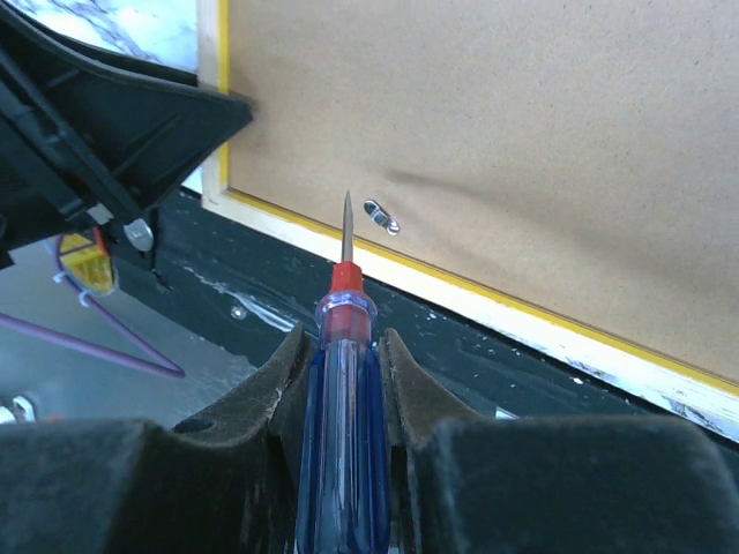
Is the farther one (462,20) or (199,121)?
(199,121)

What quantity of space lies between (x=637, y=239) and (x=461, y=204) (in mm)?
80

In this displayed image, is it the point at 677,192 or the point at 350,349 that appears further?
the point at 677,192

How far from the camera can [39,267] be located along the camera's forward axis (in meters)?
0.455

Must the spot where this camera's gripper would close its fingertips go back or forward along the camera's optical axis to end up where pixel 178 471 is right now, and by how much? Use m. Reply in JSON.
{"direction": "back", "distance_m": 0.115}

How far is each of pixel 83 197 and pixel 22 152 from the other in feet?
0.092

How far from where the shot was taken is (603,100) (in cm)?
18.0

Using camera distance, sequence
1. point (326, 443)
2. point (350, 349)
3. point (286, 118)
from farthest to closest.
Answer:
point (286, 118) > point (350, 349) > point (326, 443)

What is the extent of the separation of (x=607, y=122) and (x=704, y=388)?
0.417ft

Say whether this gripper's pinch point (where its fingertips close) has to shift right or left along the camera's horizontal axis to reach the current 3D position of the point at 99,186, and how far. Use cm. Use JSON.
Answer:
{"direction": "left", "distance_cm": 11.4}

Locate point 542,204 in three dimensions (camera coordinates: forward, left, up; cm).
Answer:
(20.7, -7.7, 3.5)

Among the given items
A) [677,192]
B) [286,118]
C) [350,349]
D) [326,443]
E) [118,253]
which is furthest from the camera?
[118,253]

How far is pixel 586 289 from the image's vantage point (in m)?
0.215

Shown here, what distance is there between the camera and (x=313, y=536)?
8.4 cm

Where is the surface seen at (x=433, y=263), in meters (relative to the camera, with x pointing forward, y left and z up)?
(0.247, -0.033, 0.009)

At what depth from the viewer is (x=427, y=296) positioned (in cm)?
24.7

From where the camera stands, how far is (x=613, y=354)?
215 mm

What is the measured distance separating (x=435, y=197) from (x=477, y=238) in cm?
2.9

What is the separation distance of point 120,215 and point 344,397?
16.2 cm

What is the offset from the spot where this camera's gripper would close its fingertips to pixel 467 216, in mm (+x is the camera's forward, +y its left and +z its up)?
(76, -53, 51)

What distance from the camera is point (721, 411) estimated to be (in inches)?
8.05

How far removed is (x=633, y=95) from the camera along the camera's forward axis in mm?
175

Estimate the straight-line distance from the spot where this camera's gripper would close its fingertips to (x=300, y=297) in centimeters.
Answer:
17.0

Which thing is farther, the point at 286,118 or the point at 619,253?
the point at 286,118

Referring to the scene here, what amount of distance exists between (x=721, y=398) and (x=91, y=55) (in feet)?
1.113

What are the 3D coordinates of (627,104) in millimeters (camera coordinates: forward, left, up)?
(177, -100, 69)

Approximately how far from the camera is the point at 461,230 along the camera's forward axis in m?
0.230
